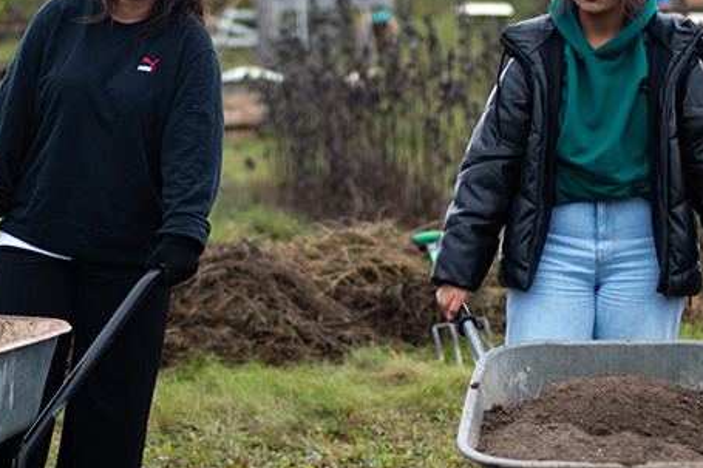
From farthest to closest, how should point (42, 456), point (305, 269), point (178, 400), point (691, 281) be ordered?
1. point (305, 269)
2. point (178, 400)
3. point (42, 456)
4. point (691, 281)

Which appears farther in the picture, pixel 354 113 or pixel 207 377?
pixel 354 113

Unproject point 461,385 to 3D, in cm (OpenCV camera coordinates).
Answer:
(41, 57, 506)

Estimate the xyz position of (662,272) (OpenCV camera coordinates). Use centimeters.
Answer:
(67, 8, 291)

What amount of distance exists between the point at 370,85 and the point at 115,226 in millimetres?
4617

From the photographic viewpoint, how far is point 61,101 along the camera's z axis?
3.26m

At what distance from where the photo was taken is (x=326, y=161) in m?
8.03

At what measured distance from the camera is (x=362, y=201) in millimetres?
7566

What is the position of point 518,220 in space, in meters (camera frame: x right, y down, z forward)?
(0.37, -0.03, 2.94)

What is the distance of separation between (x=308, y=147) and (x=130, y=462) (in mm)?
4824

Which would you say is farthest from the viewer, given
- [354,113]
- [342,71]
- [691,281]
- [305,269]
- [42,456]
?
[342,71]

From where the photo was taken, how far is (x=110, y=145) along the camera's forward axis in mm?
3256

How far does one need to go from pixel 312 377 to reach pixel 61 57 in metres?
2.21

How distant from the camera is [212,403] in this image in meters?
4.84

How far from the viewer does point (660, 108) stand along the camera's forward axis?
288cm

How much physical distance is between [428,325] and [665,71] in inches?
127

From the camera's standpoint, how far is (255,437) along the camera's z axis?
459 cm

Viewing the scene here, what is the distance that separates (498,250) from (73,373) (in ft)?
3.54

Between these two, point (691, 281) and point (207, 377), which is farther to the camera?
point (207, 377)

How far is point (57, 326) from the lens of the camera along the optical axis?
2991 millimetres

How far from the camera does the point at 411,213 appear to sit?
7504 millimetres

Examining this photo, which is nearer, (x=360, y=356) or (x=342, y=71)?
(x=360, y=356)

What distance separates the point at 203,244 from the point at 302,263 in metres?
2.93
